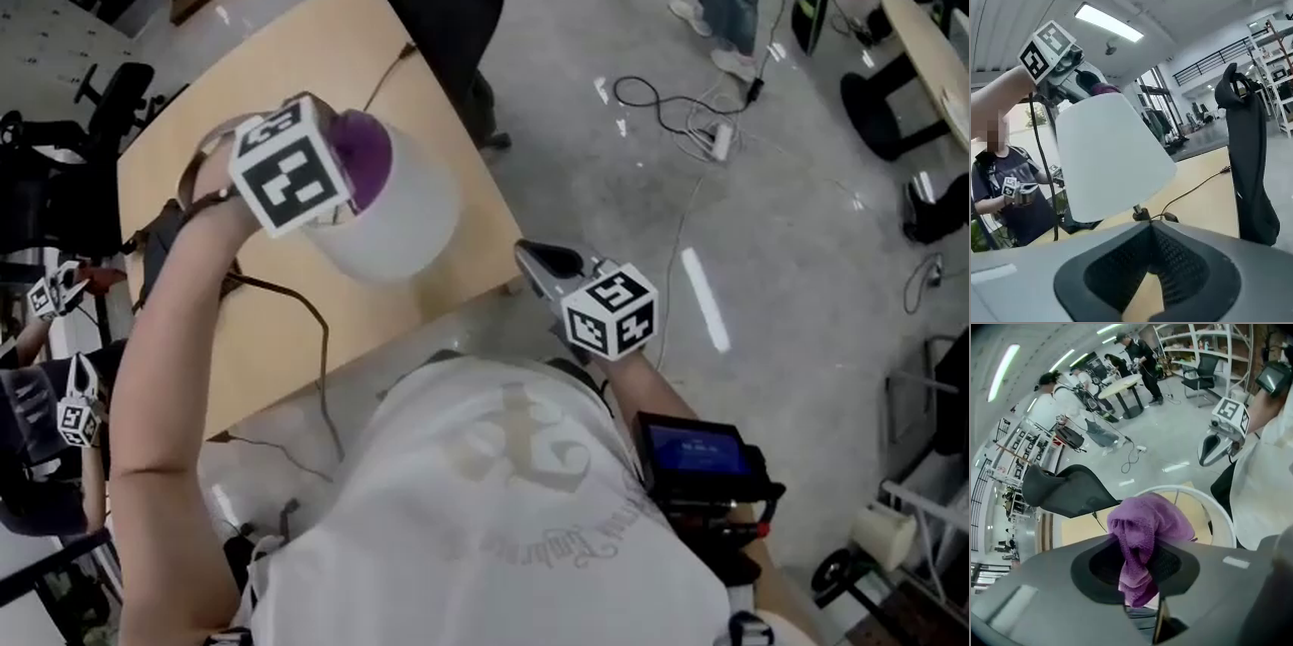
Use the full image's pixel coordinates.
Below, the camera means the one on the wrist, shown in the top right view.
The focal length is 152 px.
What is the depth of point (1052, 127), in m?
2.609
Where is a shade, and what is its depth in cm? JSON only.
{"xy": [1103, 157], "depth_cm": 19.3}
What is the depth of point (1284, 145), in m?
2.053
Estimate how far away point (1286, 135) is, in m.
2.334
